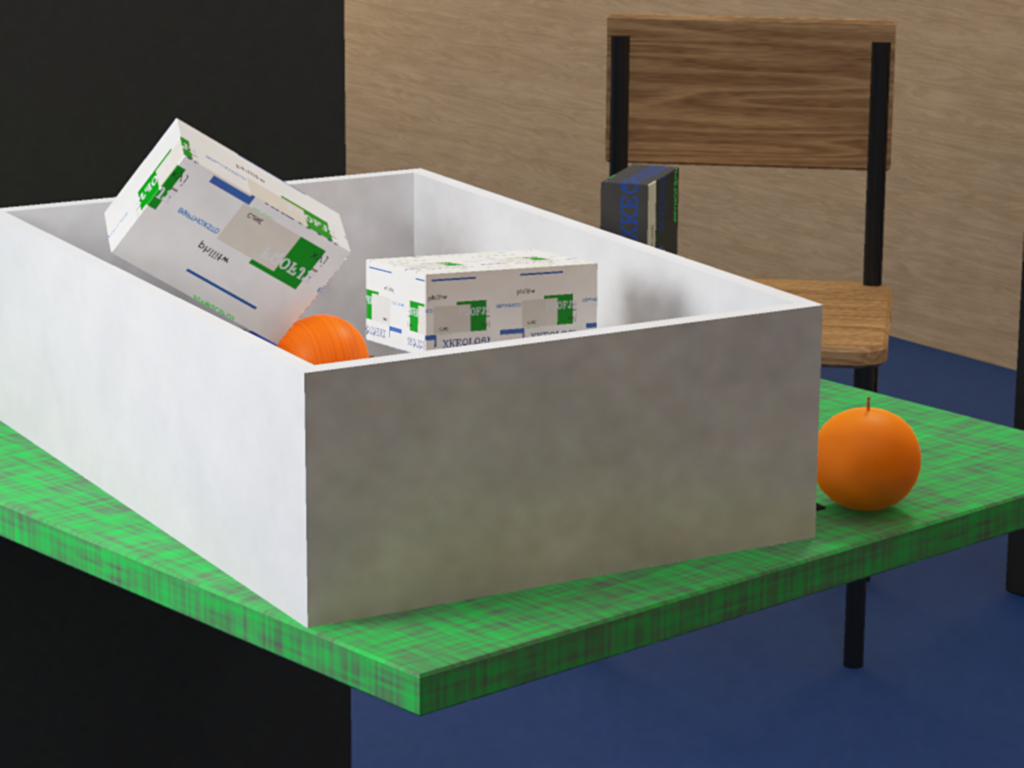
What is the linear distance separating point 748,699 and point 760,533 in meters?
1.875

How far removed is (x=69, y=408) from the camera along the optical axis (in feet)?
7.153

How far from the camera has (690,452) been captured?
77.24 inches

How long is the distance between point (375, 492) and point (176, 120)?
0.542m

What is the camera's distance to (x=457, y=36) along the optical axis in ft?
22.792

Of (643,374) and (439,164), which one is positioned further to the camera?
(439,164)

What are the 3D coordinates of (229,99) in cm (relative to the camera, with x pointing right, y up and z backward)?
(-28.0, 28.2, -282.7)

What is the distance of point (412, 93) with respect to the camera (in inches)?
281.04

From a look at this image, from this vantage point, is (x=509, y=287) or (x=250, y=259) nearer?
(x=509, y=287)

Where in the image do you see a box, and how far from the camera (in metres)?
(226, 232), 2.265 metres

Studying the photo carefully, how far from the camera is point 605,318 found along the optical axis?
2.223 metres

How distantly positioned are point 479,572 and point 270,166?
106.1 cm

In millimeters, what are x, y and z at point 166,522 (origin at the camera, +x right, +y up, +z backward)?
(-246, -99, -2034)

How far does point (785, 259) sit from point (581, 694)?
238.8 cm

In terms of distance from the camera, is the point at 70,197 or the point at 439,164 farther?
the point at 439,164

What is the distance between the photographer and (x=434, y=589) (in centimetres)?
188.3

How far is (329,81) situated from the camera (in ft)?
9.535

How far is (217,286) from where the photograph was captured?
2.290 metres
